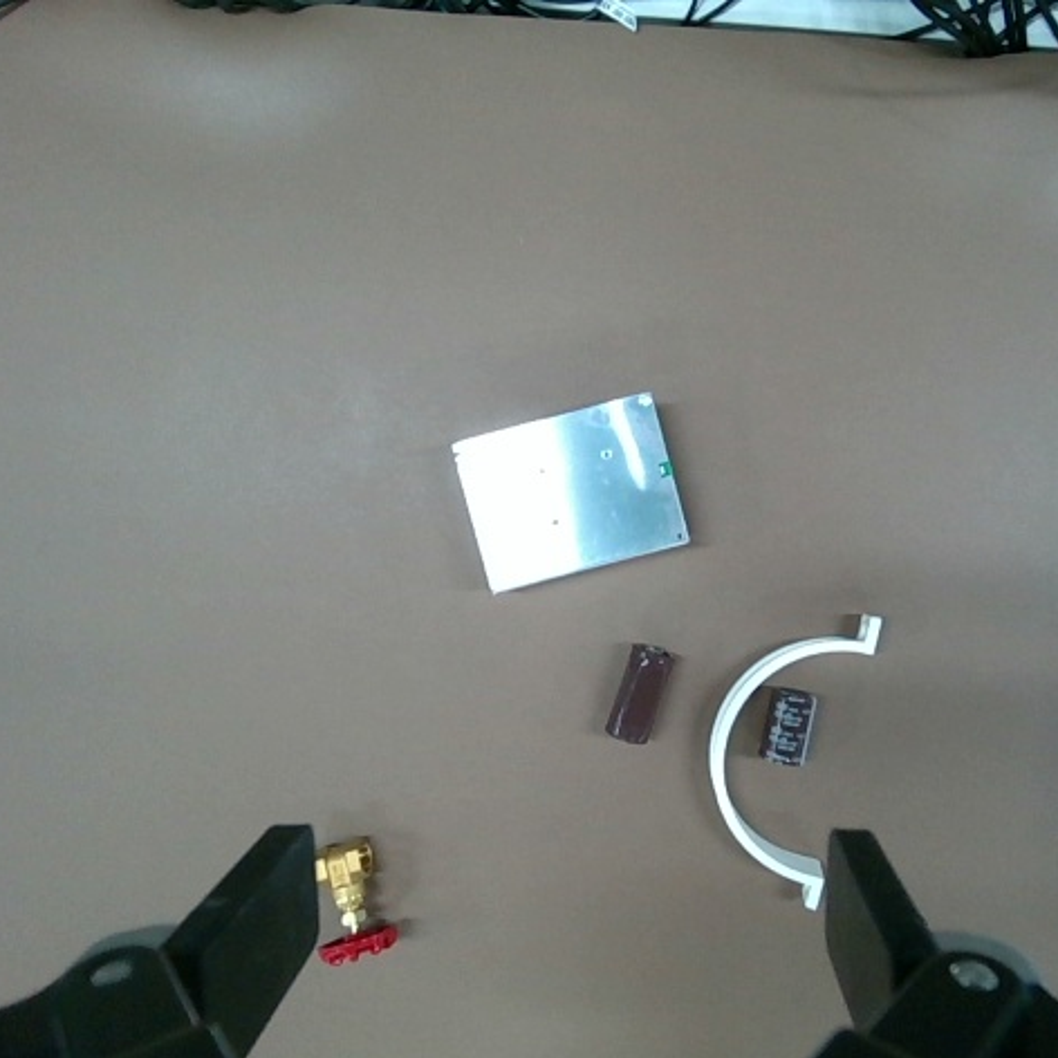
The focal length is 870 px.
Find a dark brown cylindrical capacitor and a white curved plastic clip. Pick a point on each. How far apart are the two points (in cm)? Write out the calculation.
Dark brown cylindrical capacitor: pixel (651, 662), depth ≈ 57.1 cm
White curved plastic clip: pixel (801, 868), depth ≈ 58.1 cm
Gap across the image ≈ 17.3 cm
Depth gap = 58.1 - 57.1 = 1.0 cm
Distance = sqrt(gap across the image^2 + depth gap^2) = sqrt(17.3^2 + 1.0^2) = 17.3 cm
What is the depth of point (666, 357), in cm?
58.5
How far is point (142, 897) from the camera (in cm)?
60.1
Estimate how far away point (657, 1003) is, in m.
0.60
